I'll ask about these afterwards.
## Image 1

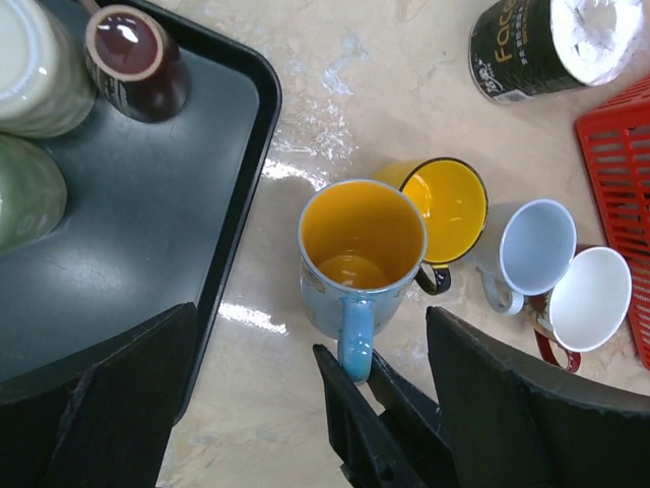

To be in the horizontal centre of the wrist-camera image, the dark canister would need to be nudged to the left.
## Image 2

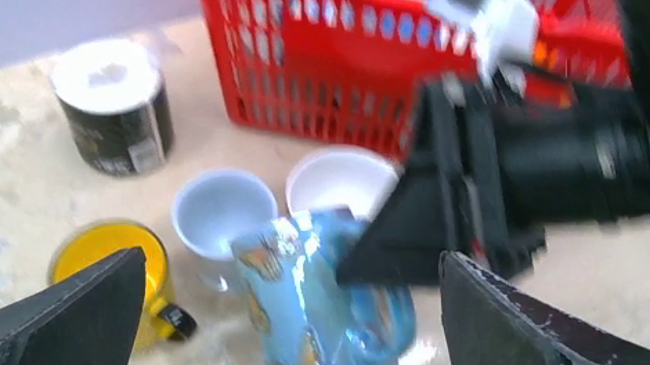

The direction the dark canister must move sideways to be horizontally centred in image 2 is right.
